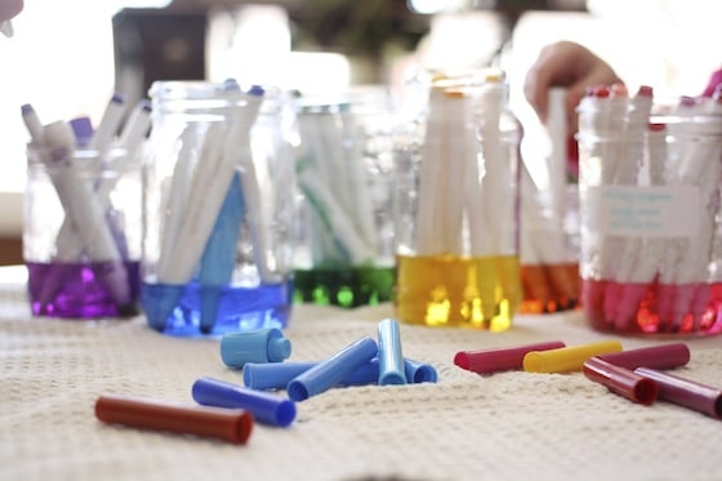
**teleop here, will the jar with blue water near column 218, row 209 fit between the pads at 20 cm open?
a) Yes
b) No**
a

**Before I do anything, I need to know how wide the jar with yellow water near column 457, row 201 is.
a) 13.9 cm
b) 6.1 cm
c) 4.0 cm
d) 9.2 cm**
b

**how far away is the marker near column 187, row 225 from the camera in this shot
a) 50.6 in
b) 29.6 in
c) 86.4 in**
b

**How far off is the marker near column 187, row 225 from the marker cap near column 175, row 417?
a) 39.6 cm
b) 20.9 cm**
b

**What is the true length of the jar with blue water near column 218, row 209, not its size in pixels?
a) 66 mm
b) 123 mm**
b

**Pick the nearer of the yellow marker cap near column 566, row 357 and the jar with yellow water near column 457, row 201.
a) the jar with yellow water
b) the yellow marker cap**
b

